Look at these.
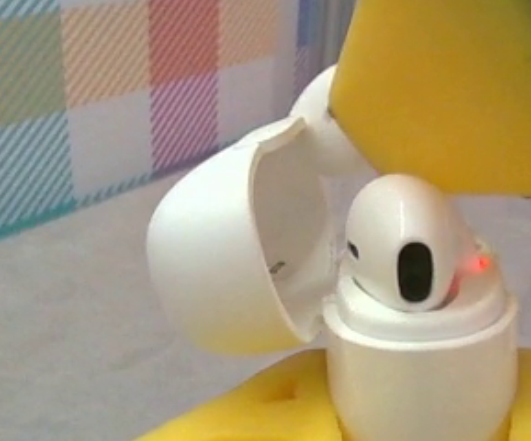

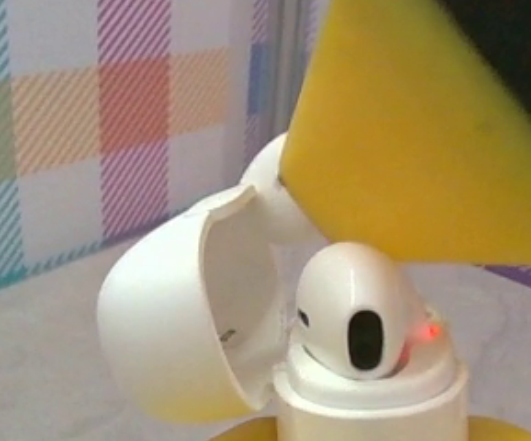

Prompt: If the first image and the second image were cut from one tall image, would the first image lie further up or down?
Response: down

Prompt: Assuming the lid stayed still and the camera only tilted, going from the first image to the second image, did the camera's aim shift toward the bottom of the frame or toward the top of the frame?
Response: toward the top of the frame

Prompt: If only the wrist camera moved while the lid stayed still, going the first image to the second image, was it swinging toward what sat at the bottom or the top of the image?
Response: the top

